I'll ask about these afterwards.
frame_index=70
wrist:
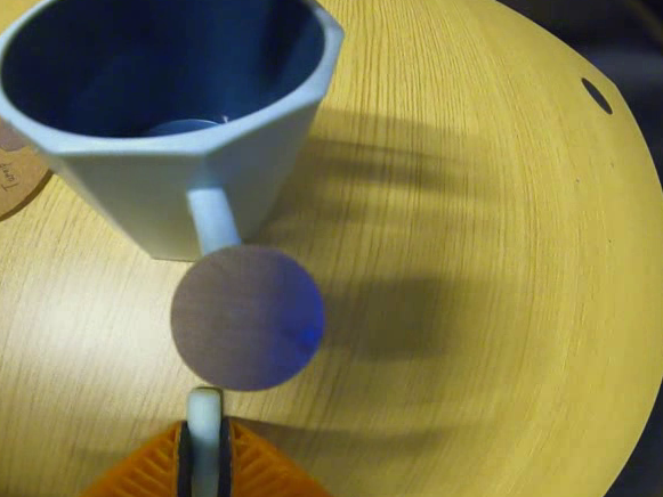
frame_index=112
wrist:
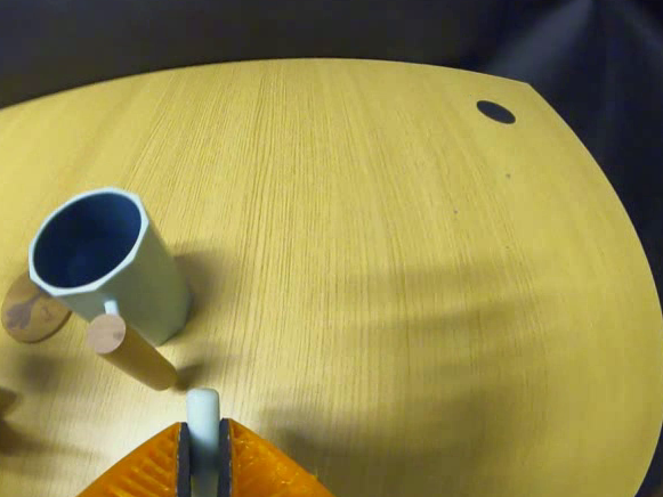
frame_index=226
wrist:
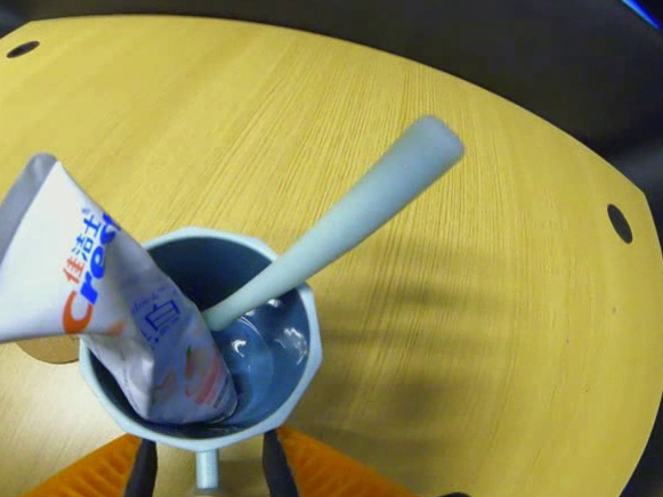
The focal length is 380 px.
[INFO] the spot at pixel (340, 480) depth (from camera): 3.6 in.
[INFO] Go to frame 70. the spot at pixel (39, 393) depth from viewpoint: 3.7 in.
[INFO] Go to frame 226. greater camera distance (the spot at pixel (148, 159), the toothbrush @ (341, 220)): The spot at pixel (148, 159).
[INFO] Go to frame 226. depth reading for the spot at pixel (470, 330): 7.9 in.
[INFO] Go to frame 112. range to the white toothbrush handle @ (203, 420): 4.5 in.
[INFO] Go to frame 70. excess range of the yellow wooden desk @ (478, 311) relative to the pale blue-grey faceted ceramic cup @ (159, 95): 1.8 in.
